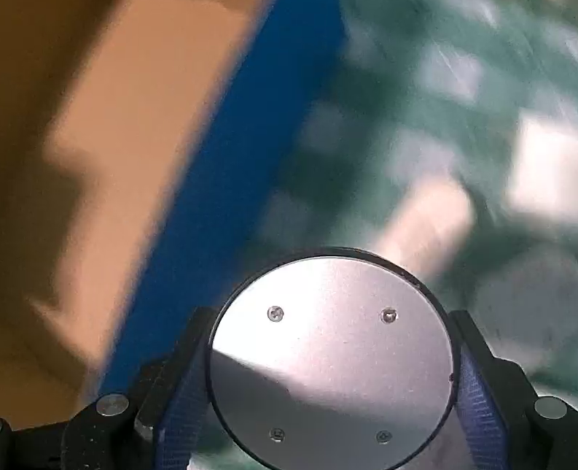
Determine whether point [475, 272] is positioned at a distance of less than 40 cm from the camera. yes
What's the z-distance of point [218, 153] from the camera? 16.9 cm
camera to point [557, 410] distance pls 6.8 cm
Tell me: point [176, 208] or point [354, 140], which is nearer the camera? point [176, 208]
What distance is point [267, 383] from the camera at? 9.9 cm
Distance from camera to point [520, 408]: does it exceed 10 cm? no
